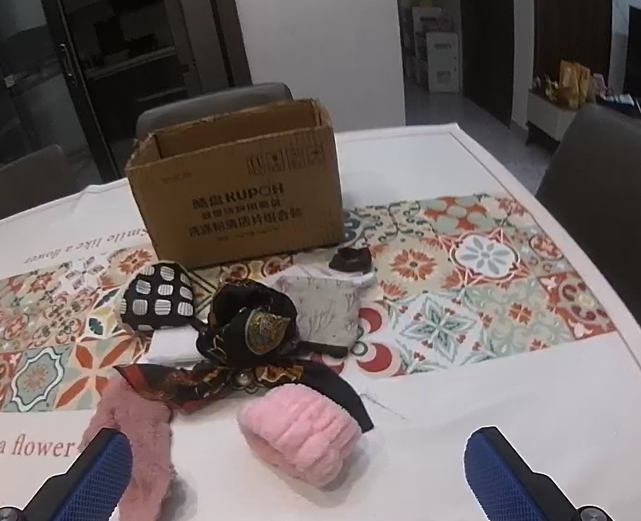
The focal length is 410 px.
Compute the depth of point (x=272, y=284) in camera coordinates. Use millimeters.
458 mm
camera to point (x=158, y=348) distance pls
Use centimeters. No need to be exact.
38 cm
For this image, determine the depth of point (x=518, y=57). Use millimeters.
2335 mm
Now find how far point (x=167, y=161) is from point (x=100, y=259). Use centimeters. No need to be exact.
25 cm
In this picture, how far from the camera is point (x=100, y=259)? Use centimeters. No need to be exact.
56 cm
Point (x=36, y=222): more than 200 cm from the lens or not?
no
